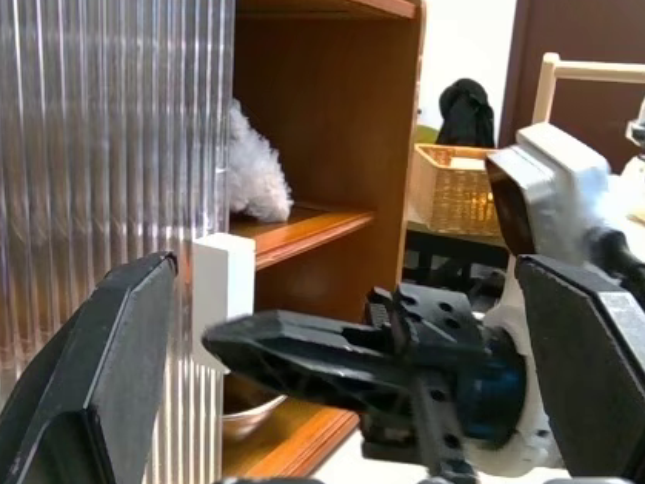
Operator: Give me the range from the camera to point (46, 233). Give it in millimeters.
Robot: 210 mm.
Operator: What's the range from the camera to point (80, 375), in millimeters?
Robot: 71 mm.
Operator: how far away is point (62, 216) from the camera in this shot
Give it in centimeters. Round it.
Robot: 21 cm.
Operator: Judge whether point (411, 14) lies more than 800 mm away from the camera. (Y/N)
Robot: N.
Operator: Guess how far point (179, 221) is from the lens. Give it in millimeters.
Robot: 254 mm.
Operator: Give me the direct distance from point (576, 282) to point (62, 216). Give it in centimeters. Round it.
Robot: 18 cm.
